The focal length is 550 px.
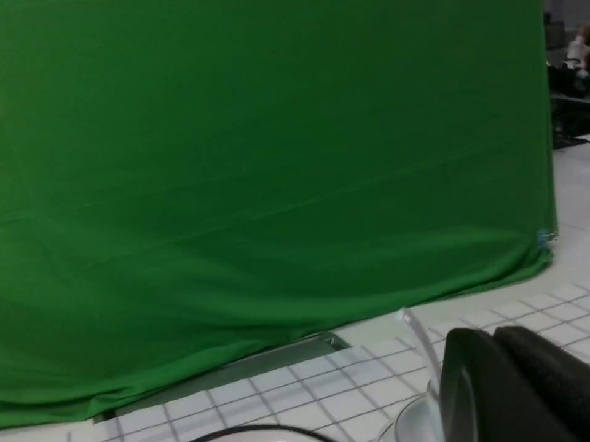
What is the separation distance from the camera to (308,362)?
61.8cm

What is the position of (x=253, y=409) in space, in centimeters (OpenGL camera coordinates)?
(-4.1, -18.5, -54.1)

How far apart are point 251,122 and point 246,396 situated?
0.290m

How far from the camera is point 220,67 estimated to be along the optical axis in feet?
1.897

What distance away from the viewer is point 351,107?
0.652m

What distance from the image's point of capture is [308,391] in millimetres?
565

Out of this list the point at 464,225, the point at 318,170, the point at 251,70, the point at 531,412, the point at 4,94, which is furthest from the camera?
the point at 464,225

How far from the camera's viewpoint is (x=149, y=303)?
59.2 cm

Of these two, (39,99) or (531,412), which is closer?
(531,412)

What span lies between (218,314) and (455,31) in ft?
1.462

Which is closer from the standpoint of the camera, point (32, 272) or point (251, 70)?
point (32, 272)

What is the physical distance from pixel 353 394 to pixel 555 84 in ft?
2.246

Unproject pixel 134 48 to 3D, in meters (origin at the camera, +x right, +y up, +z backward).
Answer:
(-0.156, 0.169, -0.540)

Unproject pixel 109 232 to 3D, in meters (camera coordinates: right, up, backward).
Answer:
(-0.191, -0.012, -0.564)

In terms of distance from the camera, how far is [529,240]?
0.811m

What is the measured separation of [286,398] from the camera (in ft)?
1.829

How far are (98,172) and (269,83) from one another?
0.670ft

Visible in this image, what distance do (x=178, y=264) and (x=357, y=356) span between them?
22.4cm

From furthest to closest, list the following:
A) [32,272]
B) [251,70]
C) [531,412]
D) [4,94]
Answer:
1. [251,70]
2. [32,272]
3. [4,94]
4. [531,412]

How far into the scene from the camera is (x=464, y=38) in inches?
27.60

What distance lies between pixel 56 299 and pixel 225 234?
187 millimetres

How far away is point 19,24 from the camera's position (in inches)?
19.53

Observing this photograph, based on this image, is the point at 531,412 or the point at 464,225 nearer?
the point at 531,412
